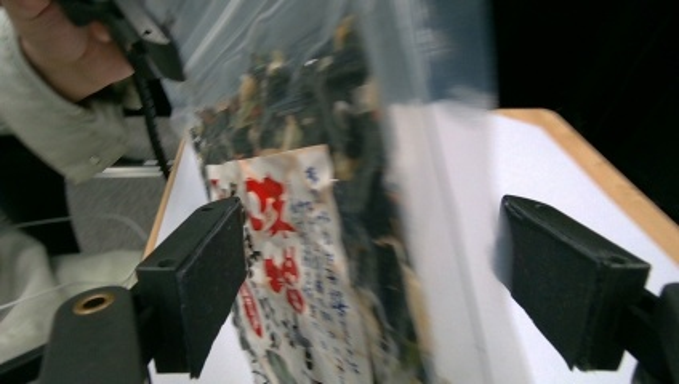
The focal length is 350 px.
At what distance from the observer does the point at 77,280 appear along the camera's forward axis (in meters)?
0.367

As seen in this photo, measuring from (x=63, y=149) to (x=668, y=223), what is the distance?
0.628m

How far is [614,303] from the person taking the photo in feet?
0.210

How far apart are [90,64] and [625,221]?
529mm

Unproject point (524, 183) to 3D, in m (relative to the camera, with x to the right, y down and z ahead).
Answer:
(0.222, -0.010, 0.415)

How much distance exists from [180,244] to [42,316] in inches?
13.85

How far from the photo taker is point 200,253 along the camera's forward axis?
0.233 feet

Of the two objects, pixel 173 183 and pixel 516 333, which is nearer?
pixel 516 333

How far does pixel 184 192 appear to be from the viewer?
0.362 metres

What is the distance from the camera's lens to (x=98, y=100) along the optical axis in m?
0.302

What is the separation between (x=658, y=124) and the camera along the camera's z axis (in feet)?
3.877

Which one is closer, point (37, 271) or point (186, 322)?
point (186, 322)

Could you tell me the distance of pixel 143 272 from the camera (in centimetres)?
6.3

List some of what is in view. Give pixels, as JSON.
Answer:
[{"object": "label", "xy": [297, 264]}]

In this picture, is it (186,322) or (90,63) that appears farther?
(90,63)

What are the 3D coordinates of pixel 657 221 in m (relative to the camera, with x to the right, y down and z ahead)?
(0.363, 0.034, 0.394)

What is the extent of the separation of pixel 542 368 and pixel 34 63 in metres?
0.430

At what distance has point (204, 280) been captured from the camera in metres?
0.073
